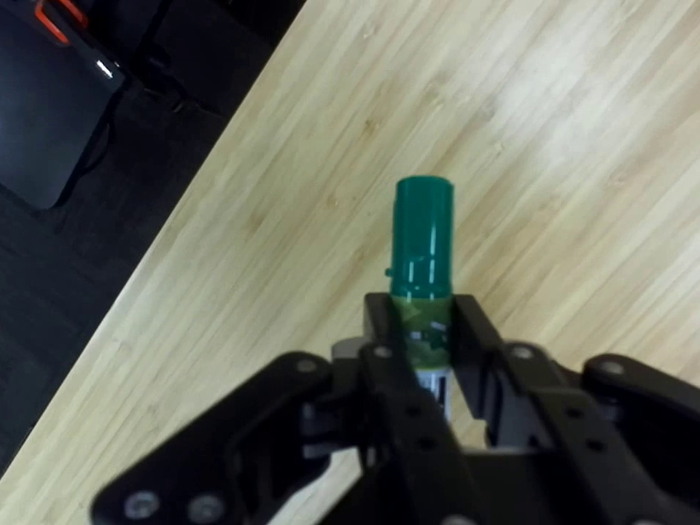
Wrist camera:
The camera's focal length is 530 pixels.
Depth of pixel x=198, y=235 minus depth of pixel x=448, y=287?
approximately 12.6 cm
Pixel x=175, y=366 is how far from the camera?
approximately 29.6 cm
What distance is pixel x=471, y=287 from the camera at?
approximately 26.6 cm
